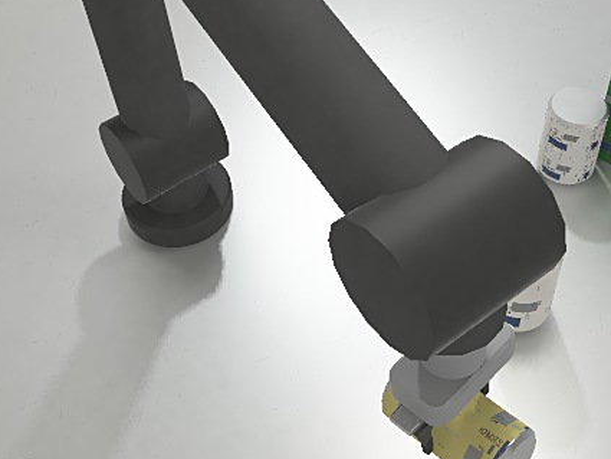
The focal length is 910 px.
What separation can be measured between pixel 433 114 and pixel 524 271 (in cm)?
71.5

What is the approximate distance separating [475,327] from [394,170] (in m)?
0.12

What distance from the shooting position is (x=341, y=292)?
43.09 inches

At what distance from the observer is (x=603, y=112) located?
3.626 ft

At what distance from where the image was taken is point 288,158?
4.052 ft

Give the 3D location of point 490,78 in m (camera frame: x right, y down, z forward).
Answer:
(0.270, -0.220, 1.313)

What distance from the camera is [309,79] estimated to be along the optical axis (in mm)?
613

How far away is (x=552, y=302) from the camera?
1070mm

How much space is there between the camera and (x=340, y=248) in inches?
24.08

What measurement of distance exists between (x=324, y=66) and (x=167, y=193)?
53.4 centimetres

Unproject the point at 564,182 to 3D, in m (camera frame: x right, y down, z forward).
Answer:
(0.335, -0.061, 1.173)

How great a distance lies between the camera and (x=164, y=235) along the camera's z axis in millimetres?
1127

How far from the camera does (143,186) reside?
1046 millimetres

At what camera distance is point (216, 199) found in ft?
3.77

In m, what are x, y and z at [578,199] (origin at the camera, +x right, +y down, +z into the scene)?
(0.351, -0.039, 1.165)
